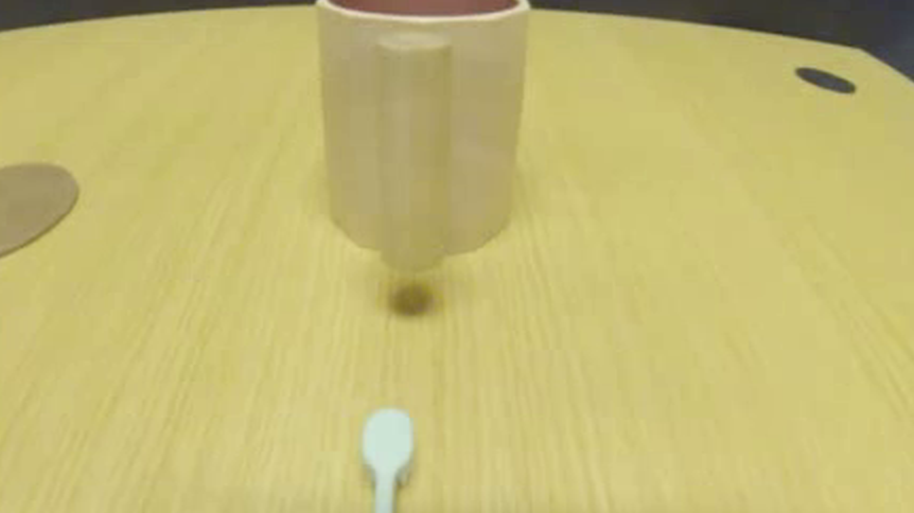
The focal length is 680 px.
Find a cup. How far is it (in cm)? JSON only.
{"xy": [418, 119], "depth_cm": 18.0}
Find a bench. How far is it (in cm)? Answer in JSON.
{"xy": [819, 393], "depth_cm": 18.5}
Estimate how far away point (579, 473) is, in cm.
16.9
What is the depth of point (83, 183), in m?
0.30
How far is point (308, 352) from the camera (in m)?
0.21
